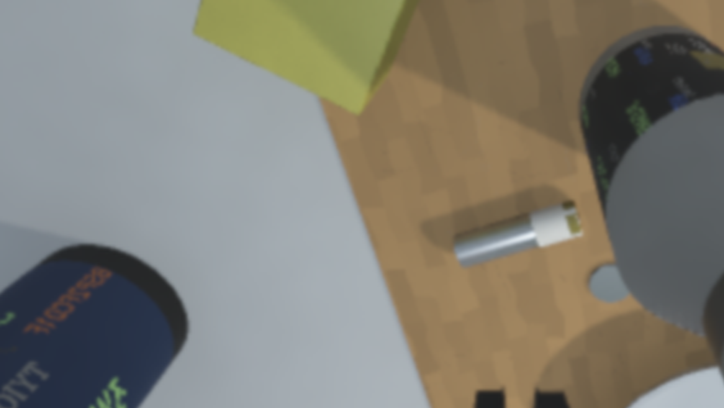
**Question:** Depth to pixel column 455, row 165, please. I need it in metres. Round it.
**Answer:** Roughly 0.25 m.

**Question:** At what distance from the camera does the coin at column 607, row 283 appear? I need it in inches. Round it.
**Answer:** Maybe 10 in.

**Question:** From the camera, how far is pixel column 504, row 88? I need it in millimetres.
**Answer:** The camera is 232 mm from pixel column 504, row 88.

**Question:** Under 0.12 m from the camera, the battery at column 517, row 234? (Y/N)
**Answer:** N

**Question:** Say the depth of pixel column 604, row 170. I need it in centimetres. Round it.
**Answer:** I'd estimate 16 cm.

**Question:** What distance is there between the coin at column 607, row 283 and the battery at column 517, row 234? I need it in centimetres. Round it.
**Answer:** I'd say 5 cm.

